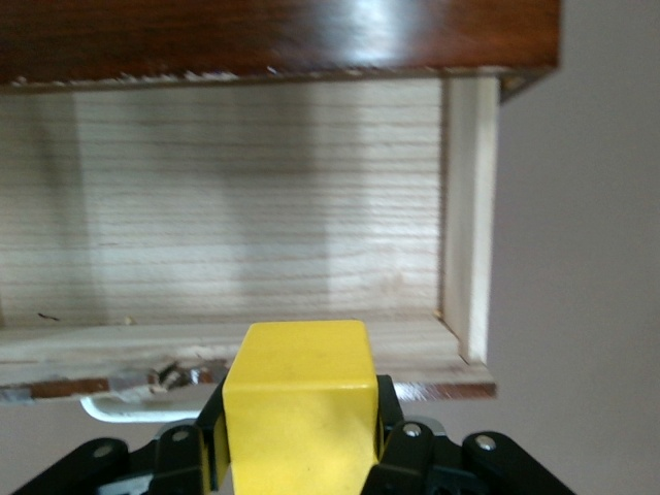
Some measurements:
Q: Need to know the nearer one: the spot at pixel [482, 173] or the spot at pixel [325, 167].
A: The spot at pixel [482, 173].
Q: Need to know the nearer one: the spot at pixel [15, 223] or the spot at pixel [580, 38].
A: The spot at pixel [15, 223].
